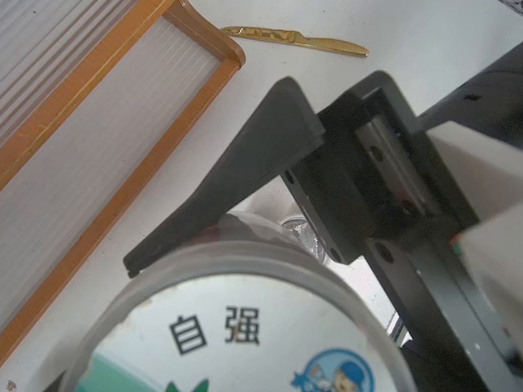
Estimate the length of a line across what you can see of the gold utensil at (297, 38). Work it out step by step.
Physical size ≈ 20.3 cm
Opposite edges: (225, 27), (368, 50)
Apparent size = √((368 − 225)² + (50 − 27)²) = 145 px
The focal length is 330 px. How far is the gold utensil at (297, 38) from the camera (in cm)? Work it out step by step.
Depth = focal length × physical size / apparent size = 330 × 20.3 / 145 = 46.2 cm
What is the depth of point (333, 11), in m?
0.485
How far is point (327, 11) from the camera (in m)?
0.484
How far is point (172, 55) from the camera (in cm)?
44.1
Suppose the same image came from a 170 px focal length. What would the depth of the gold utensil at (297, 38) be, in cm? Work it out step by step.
Depth = focal length × physical size / apparent size = 170 × 20.3 / 145 = 23.8 cm
